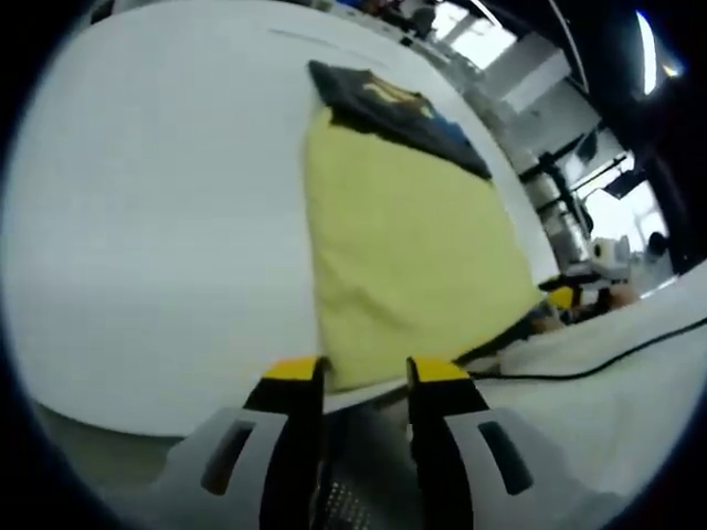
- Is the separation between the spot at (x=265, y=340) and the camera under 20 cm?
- yes
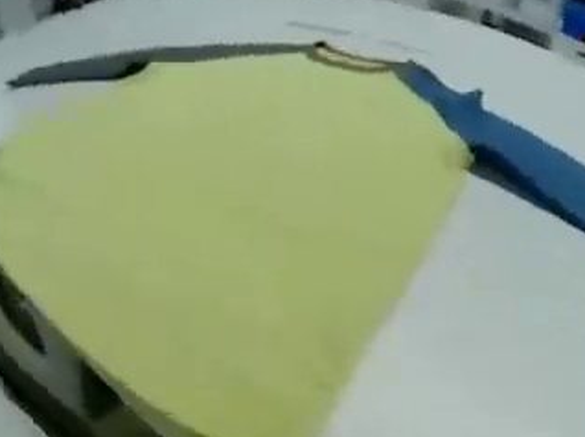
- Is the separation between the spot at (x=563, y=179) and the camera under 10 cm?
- no
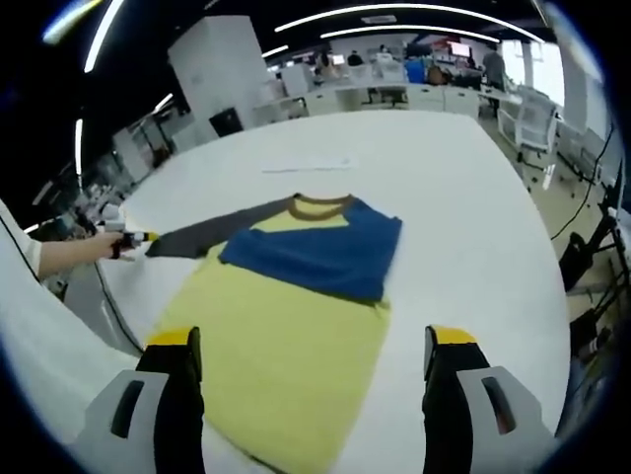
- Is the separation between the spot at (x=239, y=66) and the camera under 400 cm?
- yes
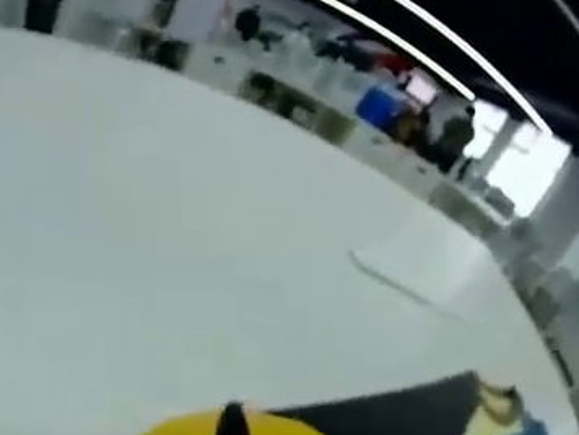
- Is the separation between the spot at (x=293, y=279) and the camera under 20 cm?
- no
